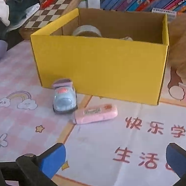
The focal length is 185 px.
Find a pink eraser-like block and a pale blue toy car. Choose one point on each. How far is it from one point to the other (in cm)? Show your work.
Pink eraser-like block: pixel (96, 114), depth: about 28.7 cm
Pale blue toy car: pixel (64, 96), depth: about 28.9 cm
Gap across the image: about 5.9 cm
Depth gap = 28.9 - 28.7 = 0.2 cm
Distance = sqrt(gap across the image^2 + depth gap^2) = sqrt(5.9^2 + 0.2^2) = 5.9 cm
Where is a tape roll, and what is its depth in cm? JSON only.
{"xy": [86, 31], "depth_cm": 39.0}
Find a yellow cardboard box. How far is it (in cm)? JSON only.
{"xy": [101, 69], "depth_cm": 30.1}
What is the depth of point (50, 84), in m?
0.355
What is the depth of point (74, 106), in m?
0.302
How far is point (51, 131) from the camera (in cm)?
28.0
